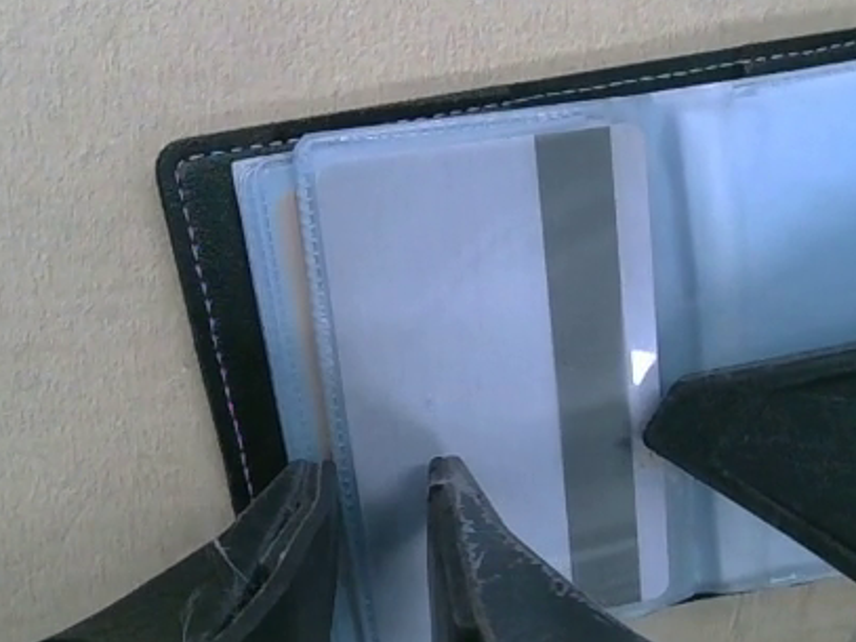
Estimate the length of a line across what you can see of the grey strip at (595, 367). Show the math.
Actual size ≈ 1.3 cm
Opposite edges: (556, 371), (627, 365)
Apparent size = √((627 − 556)² + (371 − 365)²) = 71 px
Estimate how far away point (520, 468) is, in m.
0.154
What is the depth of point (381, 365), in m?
0.147
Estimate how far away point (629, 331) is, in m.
0.154
